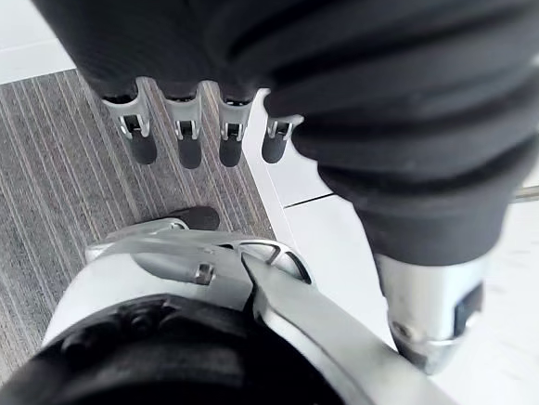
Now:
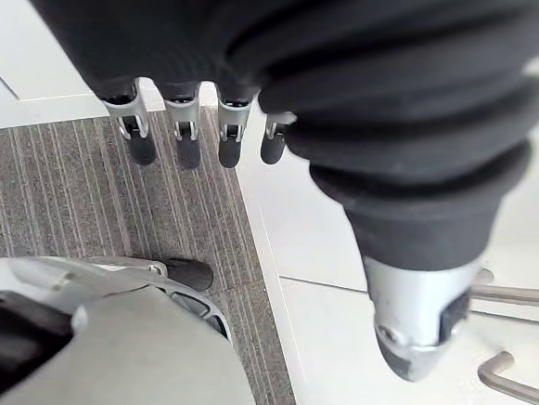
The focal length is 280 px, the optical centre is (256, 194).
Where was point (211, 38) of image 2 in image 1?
on the gripper
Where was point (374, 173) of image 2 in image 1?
on the gripper
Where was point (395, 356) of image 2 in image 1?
on the gripper
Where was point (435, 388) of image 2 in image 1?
hidden
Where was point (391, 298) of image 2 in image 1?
on the gripper
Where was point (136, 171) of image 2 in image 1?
hidden
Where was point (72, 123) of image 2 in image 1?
[55, 75]
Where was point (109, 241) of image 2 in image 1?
[111, 192]
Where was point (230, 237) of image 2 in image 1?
[230, 179]
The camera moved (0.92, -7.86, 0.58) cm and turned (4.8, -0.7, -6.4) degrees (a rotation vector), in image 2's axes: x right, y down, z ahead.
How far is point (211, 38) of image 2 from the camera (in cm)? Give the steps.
Same point in image 1: it moves with the camera, so can't triangulate
Depth ≈ 6.5 cm
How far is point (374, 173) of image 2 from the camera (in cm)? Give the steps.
Same point in image 1: it moves with the camera, so can't triangulate
Depth ≈ 6.2 cm
